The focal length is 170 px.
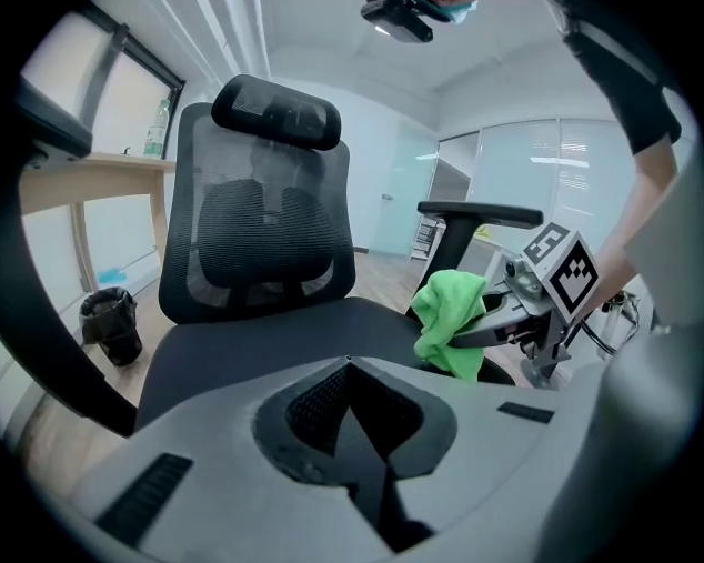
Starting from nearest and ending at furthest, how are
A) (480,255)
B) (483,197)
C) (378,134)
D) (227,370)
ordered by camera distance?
1. (227,370)
2. (480,255)
3. (483,197)
4. (378,134)

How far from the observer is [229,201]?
0.282m

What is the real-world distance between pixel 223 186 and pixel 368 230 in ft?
8.374

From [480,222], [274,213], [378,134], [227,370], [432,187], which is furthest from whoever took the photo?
[432,187]

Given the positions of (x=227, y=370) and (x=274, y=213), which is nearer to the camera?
(x=227, y=370)

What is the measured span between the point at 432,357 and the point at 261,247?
0.376 m

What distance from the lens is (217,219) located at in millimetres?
266

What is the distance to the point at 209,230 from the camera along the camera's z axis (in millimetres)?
257

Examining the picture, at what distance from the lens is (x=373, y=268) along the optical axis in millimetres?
2282

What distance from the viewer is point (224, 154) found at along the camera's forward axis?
0.886 feet

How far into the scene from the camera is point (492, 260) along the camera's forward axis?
119.9 centimetres

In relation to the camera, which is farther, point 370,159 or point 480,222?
point 370,159

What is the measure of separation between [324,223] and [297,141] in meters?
0.261

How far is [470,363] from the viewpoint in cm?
17.7

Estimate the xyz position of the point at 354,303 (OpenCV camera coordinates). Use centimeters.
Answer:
(0.7, 5.8, 43.4)

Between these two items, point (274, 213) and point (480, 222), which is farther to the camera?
point (274, 213)

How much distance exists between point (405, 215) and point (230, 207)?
290.2 cm

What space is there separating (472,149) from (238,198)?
3583 mm

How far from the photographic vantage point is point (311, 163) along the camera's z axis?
1.345 ft

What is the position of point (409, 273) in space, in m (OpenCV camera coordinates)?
(0.841, -0.113, 2.392)

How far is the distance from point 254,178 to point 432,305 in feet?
1.436

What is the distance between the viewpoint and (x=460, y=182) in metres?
2.818

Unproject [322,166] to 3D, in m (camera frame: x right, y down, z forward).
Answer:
(-0.086, -0.341, 0.431)
